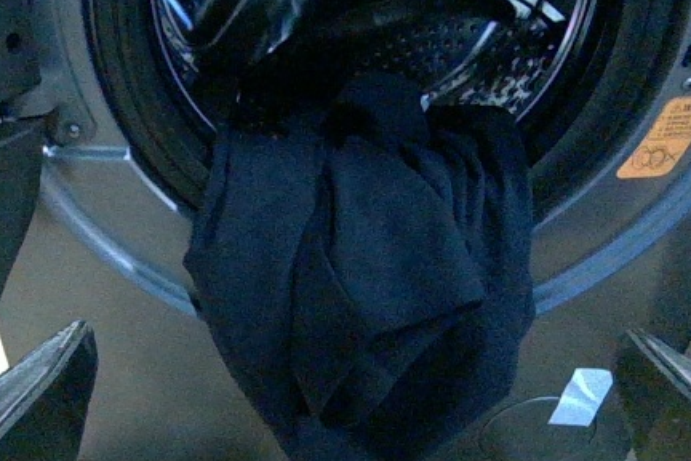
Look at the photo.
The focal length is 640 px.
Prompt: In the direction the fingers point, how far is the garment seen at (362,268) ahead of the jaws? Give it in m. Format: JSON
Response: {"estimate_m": 0.275}

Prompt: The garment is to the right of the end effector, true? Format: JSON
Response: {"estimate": true}

